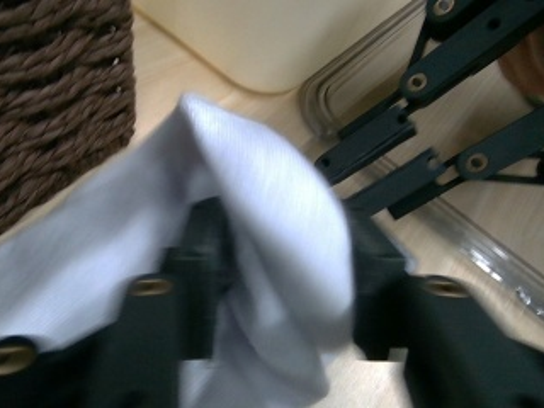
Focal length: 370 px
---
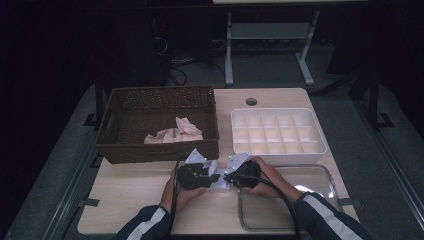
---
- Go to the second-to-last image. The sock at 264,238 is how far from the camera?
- around 7.8cm
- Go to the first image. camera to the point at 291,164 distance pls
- around 8.3cm
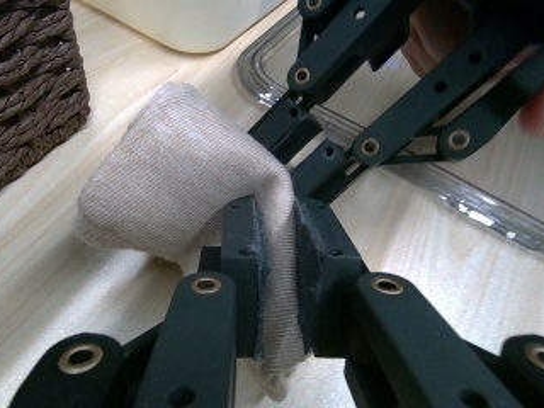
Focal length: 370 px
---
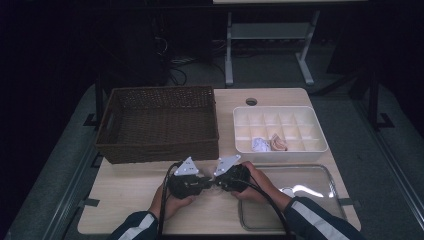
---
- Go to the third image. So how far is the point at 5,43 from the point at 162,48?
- around 10.2cm
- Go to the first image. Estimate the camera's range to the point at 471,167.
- around 11.4cm
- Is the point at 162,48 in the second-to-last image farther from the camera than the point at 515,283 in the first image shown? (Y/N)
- Y
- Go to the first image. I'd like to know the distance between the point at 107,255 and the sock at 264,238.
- around 4.4cm
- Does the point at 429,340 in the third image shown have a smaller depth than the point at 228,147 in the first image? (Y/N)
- Y
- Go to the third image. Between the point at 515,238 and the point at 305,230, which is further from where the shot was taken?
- the point at 515,238
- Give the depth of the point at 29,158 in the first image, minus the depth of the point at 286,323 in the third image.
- 2.3cm
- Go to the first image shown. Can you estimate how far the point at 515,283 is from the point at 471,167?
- around 7.7cm
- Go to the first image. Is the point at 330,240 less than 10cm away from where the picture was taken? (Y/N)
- Y
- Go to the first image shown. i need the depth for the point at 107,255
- around 9.3cm
